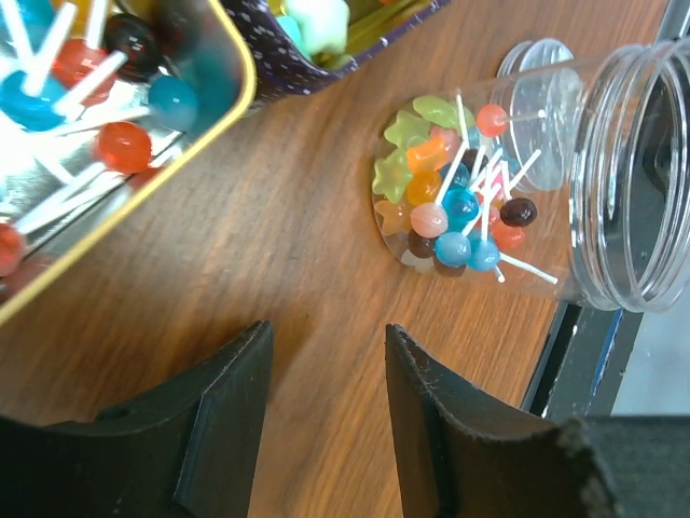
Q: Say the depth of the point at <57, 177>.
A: 0.112 m
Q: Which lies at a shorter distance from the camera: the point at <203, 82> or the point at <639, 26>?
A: the point at <203, 82>
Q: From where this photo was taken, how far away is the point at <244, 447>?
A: 0.104 m
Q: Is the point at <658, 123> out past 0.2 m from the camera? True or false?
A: false
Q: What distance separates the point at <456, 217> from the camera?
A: 0.167 m
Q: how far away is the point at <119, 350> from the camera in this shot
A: 0.129 m
